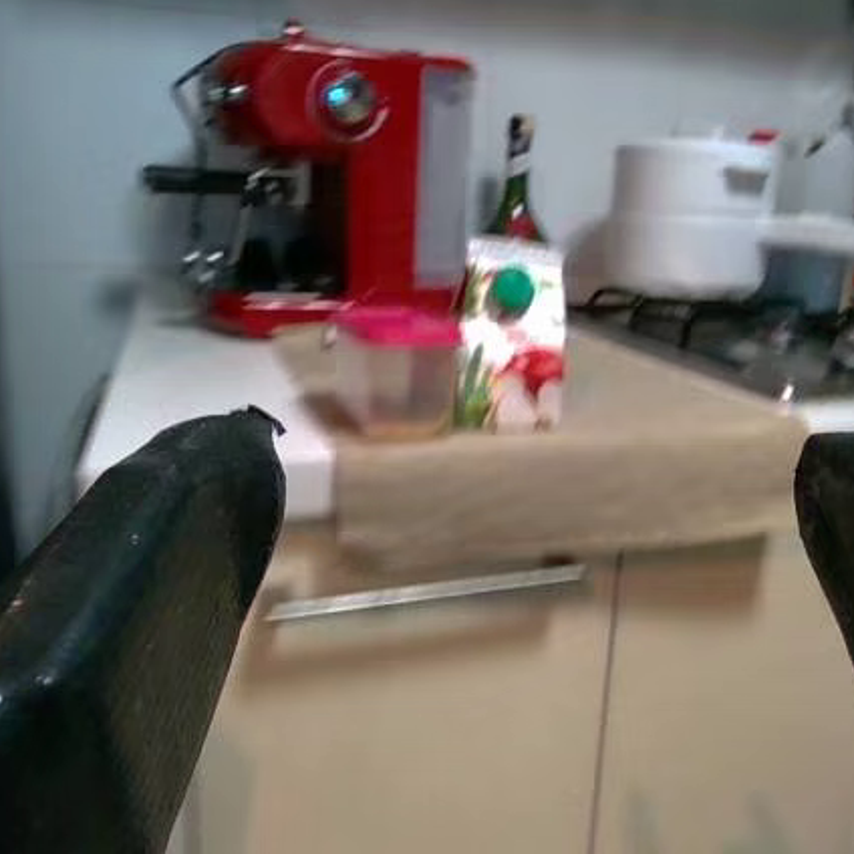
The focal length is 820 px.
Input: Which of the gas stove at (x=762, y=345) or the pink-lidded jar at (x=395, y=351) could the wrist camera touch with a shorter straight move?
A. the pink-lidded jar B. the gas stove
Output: A.
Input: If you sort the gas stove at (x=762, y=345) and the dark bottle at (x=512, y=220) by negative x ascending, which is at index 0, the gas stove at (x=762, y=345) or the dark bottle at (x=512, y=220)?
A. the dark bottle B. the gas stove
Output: B.
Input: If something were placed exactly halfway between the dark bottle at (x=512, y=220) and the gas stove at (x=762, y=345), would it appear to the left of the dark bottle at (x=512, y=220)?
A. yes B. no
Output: B.
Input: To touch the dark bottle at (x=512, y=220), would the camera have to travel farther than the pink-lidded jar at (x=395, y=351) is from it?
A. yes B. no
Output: A.
